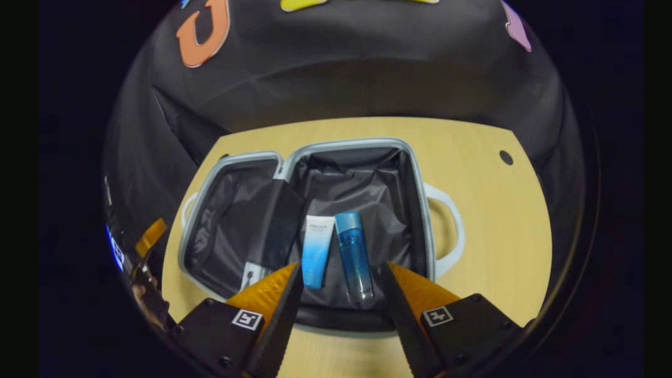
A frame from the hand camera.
The table at <498, 217> lies at roughly 318 mm from the camera.
Seen from the camera, the blue bottle at <353, 258> lies at a depth of 259 mm.
Measured from the camera, the open suitcase at <350, 145> is 333 mm away.
From the camera's viewpoint, the closer of the white handle at <448, 230> and the white-and-blue tube at <317, 250> is the white-and-blue tube.
